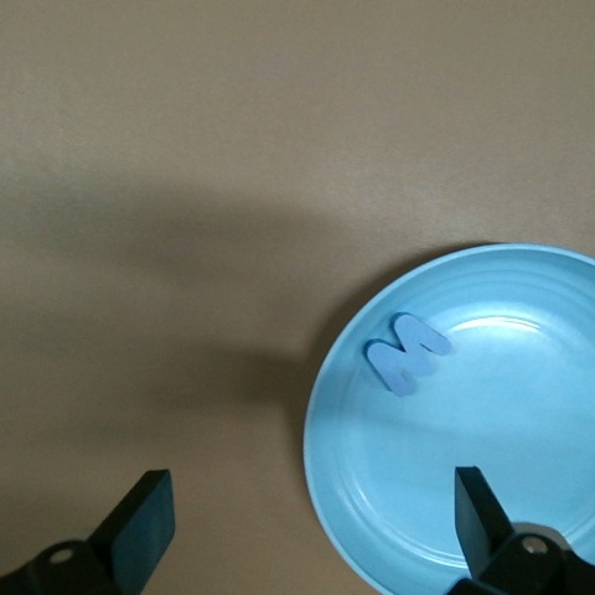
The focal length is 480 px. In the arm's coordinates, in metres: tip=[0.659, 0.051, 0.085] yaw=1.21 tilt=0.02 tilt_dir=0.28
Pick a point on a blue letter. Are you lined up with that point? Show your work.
Blue letter: at (394, 365)
Going straight down, the gripper lands at: (320, 407)
Gap right in the image ≈ 0.037 m
Gap up in the image ≈ 0.016 m
Image right, in the arm's axes = (cos(yaw), sin(yaw)) = (cos(1.21), sin(1.21)) = (0.353, 0.936)
Image up, in the arm's axes = (-sin(yaw), cos(yaw)) = (-0.936, 0.353)
Move = gap right × image right + gap up × image up = 0.037 × (0.353, 0.936) + 0.016 × (-0.936, 0.353) = (-0.002, 0.040) m
New position = tip + move = (0.659, 0.051) + (-0.002, 0.040) = (0.657, 0.091) m
Distance to move = √((-0.002)² + 0.040²) = 0.040 m
Lined up (within 0.02 m)? 0.040 ≥ 0.02, so no
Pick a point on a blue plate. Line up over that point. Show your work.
Blue plate: at (557, 384)
Going straight down, the gripper lands at: (320, 407)
Gap right in the image ≈ 0.123 m
Gap up in the image ≈ 0.002 m
Image right, in the arm's axes = (cos(yaw), sin(yaw)) = (cos(1.21), sin(1.21)) = (0.353, 0.936)
Image up, in the arm's axes = (-sin(yaw), cos(yaw)) = (-0.936, 0.353)
Move = gap right × image right + gap up × image up = 0.123 × (0.353, 0.936) + 0.002 × (-0.936, 0.353) = (0.042, 0.116) m
New position = tip + move = (0.659, 0.051) + (0.042, 0.116) = (0.701, 0.167) m
Distance to move = √(0.042² + 0.116²) = 0.123 m
Lined up before moving (within 0.02 m)? 0.123 ≥ 0.02, so no
